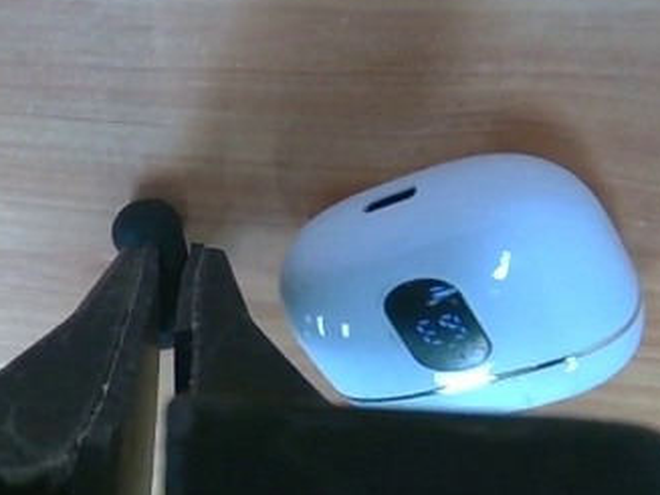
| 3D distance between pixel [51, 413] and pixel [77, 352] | 0.017 m. |
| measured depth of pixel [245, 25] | 0.131 m. |
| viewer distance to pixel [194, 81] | 0.139 m. |
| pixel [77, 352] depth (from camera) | 0.092 m. |
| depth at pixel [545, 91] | 0.135 m. |
